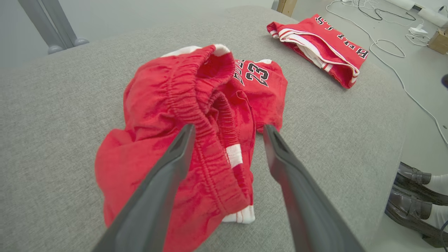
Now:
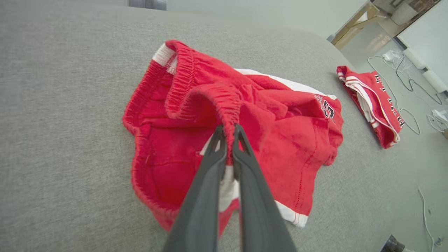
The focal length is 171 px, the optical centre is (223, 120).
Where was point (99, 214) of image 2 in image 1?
out of view
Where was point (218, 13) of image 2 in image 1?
[148, 27]
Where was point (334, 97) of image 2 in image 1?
[268, 61]
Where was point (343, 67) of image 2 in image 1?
[272, 24]
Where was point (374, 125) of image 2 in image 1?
[327, 69]
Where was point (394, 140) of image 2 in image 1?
[353, 76]
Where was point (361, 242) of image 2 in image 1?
[348, 209]
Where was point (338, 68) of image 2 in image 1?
[268, 27]
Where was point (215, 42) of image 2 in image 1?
[114, 58]
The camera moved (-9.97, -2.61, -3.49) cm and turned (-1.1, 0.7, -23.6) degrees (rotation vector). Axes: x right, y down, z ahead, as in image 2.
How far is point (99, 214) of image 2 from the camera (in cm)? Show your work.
Same point in image 1: out of view, so can't triangulate
Depth by eye ≈ 12.4 cm
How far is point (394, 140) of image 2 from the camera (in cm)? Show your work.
Same point in image 1: (353, 76)
Lens distortion: too large to triangulate
Depth by eye ≈ 30.2 cm
